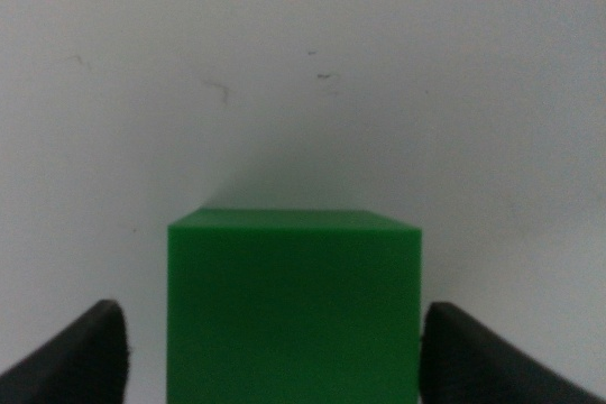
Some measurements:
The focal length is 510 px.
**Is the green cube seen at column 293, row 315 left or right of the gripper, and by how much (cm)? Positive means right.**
+0.3

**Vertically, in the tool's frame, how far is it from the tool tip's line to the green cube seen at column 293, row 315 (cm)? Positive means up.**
+1.1

